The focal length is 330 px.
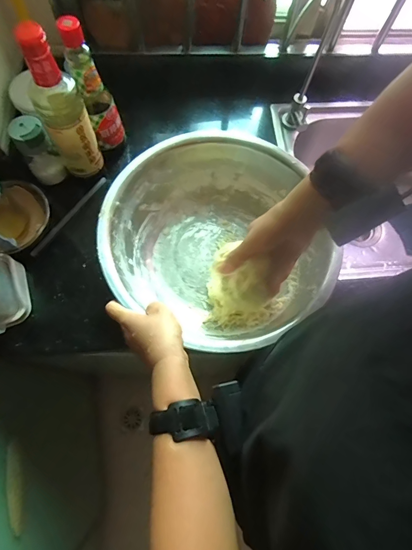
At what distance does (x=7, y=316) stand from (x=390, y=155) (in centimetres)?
53.7

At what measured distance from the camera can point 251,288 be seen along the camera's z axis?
437 mm

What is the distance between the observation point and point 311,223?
14.31 inches

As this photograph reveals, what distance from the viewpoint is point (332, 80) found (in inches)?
28.94

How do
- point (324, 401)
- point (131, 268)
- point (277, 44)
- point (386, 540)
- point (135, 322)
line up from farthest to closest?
point (277, 44)
point (131, 268)
point (135, 322)
point (324, 401)
point (386, 540)

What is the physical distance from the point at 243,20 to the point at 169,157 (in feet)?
1.167

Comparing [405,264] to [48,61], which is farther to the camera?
[405,264]

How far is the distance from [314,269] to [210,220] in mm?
203

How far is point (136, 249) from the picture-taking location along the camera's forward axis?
53.1cm

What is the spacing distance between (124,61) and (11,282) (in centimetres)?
49.8

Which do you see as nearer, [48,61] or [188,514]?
[188,514]

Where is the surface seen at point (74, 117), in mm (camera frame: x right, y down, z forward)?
(-189, -227, 468)

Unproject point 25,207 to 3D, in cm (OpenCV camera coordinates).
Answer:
(-31.0, -11.6, 55.8)

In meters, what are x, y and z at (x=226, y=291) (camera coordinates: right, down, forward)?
(0.029, 0.024, 0.465)

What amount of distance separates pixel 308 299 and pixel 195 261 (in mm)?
196

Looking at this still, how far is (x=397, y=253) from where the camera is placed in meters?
0.790

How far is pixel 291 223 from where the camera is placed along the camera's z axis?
373mm

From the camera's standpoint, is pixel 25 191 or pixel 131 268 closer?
pixel 131 268

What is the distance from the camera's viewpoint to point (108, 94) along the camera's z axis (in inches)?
21.29

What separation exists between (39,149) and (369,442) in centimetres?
57.4

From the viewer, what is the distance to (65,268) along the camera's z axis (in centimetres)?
53.3

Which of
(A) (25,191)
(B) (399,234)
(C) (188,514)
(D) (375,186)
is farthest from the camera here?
(B) (399,234)

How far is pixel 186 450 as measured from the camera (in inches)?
12.04
